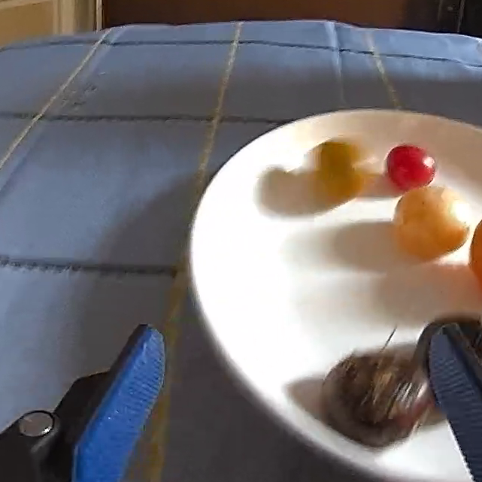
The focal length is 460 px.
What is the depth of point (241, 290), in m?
0.207
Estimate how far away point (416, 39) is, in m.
0.547
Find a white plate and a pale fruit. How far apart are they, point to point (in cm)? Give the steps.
White plate: pixel (273, 263), depth ≈ 23.4 cm
Pale fruit: pixel (428, 222), depth ≈ 23.5 cm
Gap in the image plane ≈ 8.4 cm
Depth gap = 23.5 − 23.4 = 0.1 cm
Straight-line distance = √(gap in the image plane² + depth gap²) = √(8.4² + 0.1²) = 8.4 cm
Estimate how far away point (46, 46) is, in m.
0.467
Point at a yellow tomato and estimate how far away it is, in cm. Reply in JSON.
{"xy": [338, 169], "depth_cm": 26.9}
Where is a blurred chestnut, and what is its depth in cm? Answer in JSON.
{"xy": [374, 398], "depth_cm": 15.2}
